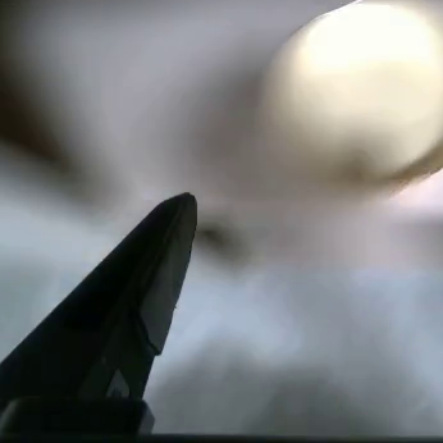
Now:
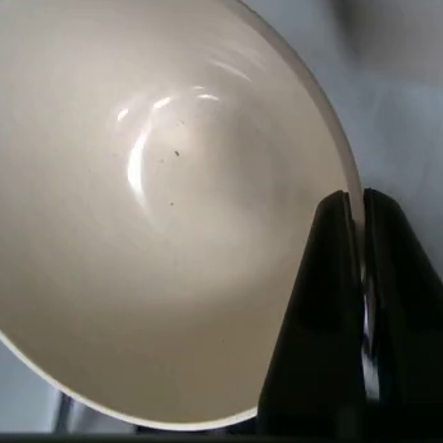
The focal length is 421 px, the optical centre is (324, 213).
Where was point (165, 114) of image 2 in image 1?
out of view
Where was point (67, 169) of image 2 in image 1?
out of view
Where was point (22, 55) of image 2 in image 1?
out of view
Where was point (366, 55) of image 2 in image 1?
[247, 266]
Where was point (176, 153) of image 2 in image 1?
out of view
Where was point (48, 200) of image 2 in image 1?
out of view
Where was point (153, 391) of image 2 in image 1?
out of view
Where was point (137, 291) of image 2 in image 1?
out of view
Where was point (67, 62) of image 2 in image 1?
out of view
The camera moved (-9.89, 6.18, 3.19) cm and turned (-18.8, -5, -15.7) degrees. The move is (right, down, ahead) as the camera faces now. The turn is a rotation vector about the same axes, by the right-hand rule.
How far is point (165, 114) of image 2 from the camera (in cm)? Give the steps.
Match in image 1: out of view, so can't triangulate
Estimated depth ≈ 17.3 cm
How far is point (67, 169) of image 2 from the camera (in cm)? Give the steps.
Match in image 1: out of view, so can't triangulate
Estimated depth ≈ 17.0 cm
